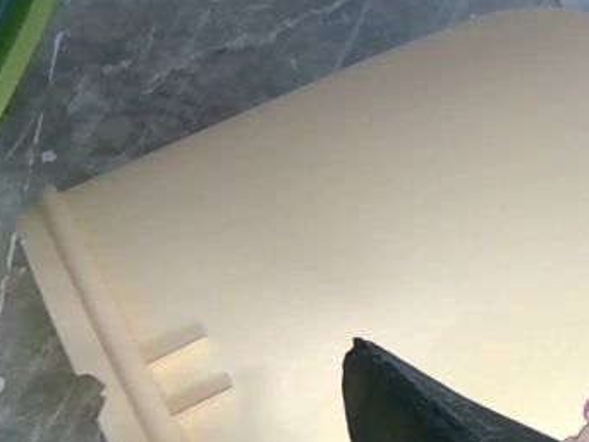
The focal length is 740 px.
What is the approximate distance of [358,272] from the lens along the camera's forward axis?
240mm

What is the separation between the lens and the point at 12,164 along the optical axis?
1.169 feet

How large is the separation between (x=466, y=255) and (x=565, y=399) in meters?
0.058

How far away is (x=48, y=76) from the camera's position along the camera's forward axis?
36.3 centimetres

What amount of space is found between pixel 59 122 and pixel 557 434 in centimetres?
26.5

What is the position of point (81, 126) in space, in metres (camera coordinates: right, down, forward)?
(-0.112, -0.050, 0.381)

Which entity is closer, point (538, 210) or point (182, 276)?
point (182, 276)

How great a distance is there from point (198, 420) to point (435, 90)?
158 mm

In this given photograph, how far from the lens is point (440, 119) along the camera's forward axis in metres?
0.285

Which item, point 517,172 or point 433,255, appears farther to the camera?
point 517,172

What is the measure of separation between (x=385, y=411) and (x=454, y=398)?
16mm

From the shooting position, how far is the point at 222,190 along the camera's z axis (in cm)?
24.7

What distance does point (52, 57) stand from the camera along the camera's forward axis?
362 millimetres

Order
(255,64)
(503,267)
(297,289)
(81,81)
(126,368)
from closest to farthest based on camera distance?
(126,368) → (297,289) → (503,267) → (81,81) → (255,64)

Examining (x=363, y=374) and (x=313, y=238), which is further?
(x=313, y=238)

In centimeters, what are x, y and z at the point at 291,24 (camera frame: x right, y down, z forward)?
(-0.4, -12.1, 47.4)

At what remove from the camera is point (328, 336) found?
23.2cm

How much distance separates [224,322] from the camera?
0.223 m

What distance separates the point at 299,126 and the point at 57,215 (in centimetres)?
9.4

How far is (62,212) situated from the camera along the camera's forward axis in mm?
228

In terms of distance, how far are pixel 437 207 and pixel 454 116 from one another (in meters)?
0.046

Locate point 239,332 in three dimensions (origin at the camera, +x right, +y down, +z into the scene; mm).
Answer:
(-17, 34, 224)

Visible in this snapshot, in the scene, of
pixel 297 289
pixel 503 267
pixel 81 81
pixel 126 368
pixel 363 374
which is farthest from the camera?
pixel 81 81
